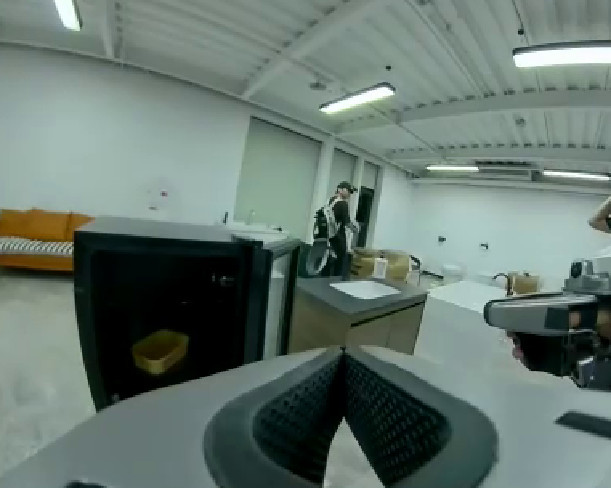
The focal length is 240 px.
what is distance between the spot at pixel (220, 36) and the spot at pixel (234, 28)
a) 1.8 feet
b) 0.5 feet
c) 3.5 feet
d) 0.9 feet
d) 0.9 feet

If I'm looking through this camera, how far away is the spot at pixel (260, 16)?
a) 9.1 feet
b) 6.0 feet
b) 6.0 feet

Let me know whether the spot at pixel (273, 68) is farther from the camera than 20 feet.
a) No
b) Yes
a) No

